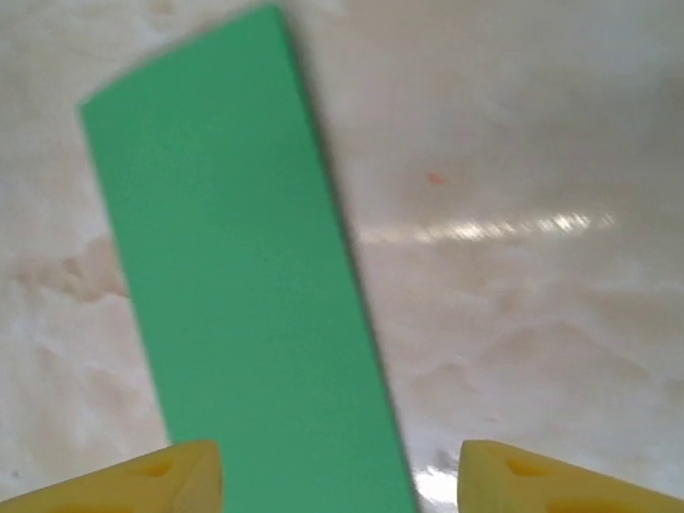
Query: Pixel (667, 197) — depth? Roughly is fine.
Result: 6 inches from the camera.
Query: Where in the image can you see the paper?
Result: (245, 319)
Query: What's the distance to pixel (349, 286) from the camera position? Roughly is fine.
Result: It's about 7 inches away.
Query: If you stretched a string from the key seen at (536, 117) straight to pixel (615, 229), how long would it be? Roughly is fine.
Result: There isn't a key in this view.
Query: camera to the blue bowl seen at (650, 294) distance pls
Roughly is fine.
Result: I don't see the blue bowl anywhere in the frame.
